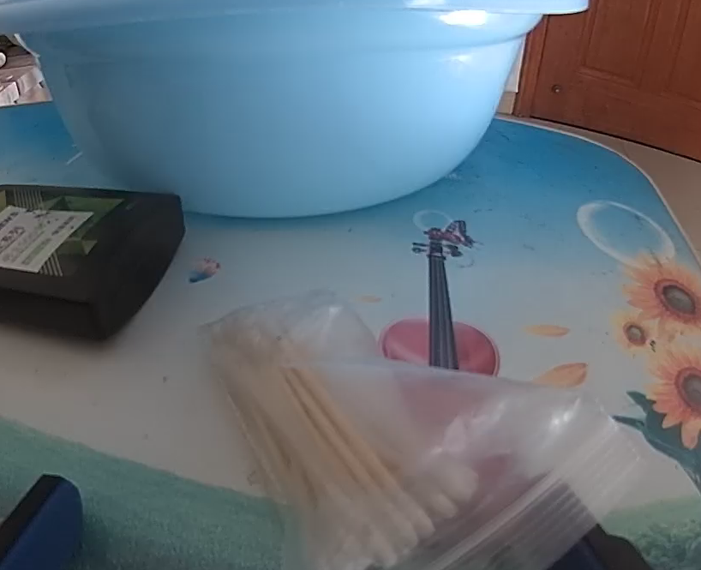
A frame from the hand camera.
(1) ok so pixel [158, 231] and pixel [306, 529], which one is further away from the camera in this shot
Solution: pixel [158, 231]
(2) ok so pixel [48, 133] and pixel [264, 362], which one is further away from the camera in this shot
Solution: pixel [48, 133]
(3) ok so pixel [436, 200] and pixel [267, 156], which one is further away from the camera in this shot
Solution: pixel [436, 200]
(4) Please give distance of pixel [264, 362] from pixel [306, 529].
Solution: approx. 4.0 centimetres
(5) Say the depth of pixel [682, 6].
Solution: approx. 123.9 centimetres
